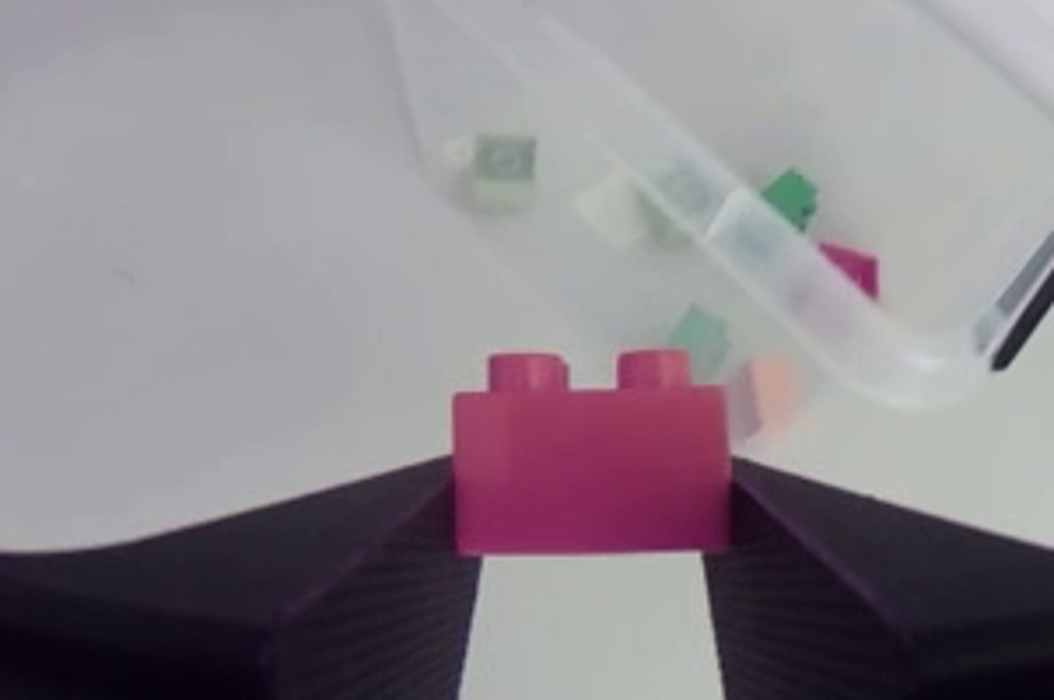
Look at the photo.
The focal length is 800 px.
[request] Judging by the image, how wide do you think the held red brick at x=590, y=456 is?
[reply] 19mm.
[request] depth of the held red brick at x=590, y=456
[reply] 88mm.
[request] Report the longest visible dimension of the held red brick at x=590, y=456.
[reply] 31mm.
